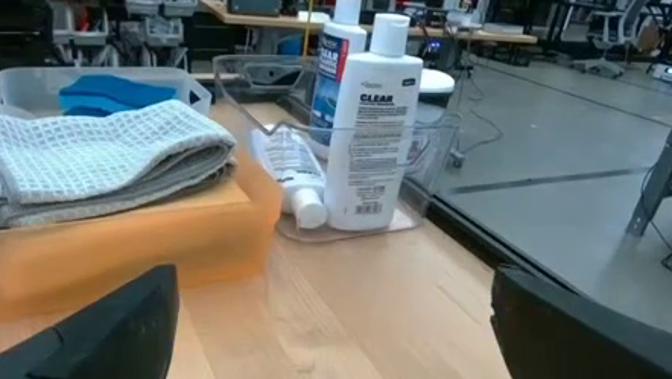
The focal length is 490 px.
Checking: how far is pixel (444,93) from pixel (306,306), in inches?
The distance is about 80.1 inches.
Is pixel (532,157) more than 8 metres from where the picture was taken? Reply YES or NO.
NO
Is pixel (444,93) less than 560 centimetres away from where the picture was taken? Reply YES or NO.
YES
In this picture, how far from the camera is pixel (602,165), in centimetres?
353.0 centimetres, roughly.
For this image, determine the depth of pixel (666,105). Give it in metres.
Its depth is about 4.839 metres.
